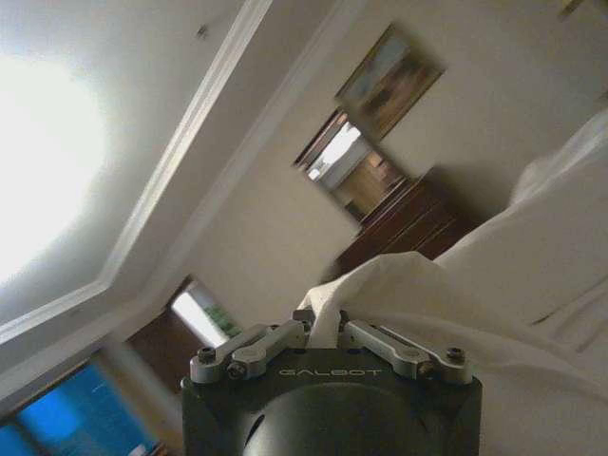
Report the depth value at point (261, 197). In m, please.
About 4.051 m.
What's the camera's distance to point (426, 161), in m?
About 3.240 m.
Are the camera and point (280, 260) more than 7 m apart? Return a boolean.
False
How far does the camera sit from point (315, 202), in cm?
About 380.3 cm.
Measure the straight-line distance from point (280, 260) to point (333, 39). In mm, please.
About 2297 mm.
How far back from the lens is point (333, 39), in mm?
About 3239 mm.
